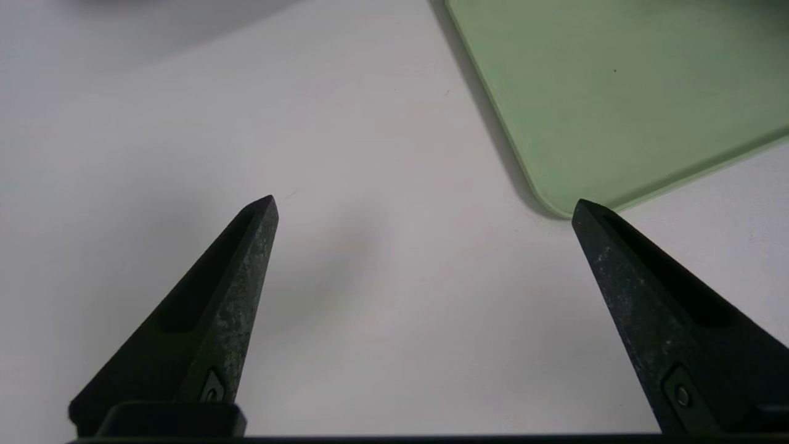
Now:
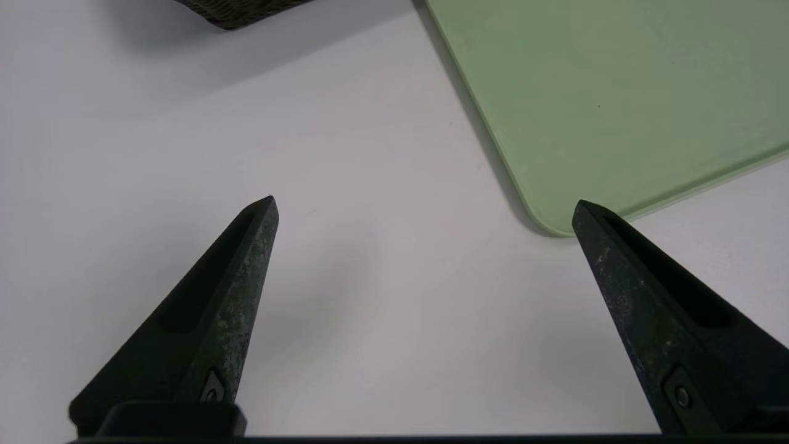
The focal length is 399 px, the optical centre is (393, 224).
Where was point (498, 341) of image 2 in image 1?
[499, 333]
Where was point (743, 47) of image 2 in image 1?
out of view
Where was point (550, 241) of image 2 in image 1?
[552, 223]
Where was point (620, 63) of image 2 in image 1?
[640, 19]
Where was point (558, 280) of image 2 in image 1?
[564, 267]
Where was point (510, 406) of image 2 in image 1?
[510, 401]
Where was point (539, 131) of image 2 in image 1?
[546, 100]
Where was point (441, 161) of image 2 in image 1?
[437, 135]
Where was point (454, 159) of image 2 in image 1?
[451, 132]
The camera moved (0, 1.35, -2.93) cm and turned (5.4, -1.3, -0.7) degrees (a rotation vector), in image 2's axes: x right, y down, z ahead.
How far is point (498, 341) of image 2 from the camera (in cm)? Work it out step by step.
In image 1: (499, 333)
Lens distortion: small
Corrected for the turn = (499, 333) rotated by (-5.4, 1.3, 0.7) degrees = (511, 377)
Parallax in y = 377 - 341 = 36 px
Pixels from centre = 377 - 224 = 153 px
Depth = (focal length * move down - pixels from centre * move ahead) / parallax = (399 * 1.35 - 153 * (-2.93)) / 36 = (538.65 - (-448.29)) / 36 = 986.94 / 36 = 27.4 cm
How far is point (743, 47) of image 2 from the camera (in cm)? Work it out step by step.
In image 1: out of view, so can't triangulate
Estimated depth ≈ 30.2 cm
